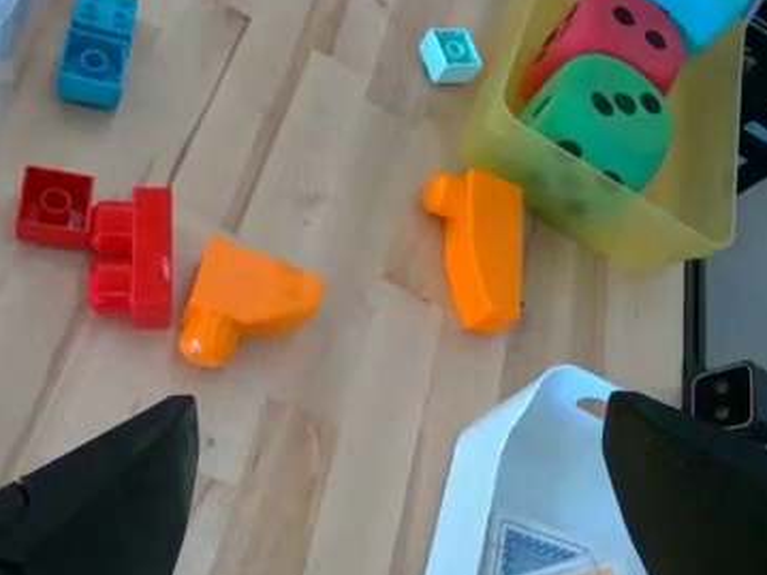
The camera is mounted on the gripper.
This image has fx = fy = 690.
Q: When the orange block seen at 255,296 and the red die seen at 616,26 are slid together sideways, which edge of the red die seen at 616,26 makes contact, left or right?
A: left
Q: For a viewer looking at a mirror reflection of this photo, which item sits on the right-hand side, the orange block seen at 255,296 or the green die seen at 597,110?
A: the orange block
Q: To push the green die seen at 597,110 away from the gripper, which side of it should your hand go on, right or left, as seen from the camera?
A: left
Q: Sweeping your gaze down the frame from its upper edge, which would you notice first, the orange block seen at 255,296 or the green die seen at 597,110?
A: the green die
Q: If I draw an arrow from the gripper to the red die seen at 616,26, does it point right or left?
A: right
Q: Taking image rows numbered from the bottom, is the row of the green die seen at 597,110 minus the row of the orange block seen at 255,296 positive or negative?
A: positive
